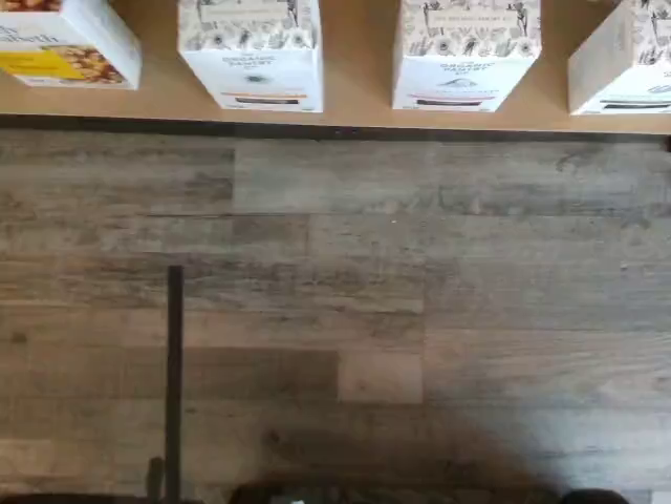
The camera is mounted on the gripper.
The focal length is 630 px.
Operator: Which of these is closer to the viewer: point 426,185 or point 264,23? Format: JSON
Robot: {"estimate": "point 264,23"}
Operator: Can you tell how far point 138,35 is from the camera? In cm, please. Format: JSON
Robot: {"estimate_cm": 75}
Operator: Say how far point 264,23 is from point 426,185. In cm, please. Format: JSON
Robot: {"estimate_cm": 32}
